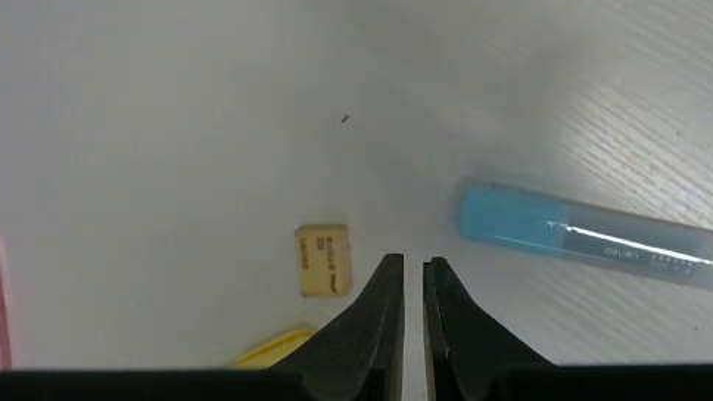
If a line-scan sensor read this frame column by column starting from the right edge, which would it capture first, the tiny tan block eraser at (321, 243) or the blue marker at (506, 217)?
A. the tiny tan block eraser B. the blue marker
B
If something were placed exactly halfway between the tiny tan block eraser at (321, 243) and the blue marker at (506, 217), would it appear to the left of the tiny tan block eraser at (321, 243)?
A. yes B. no
B
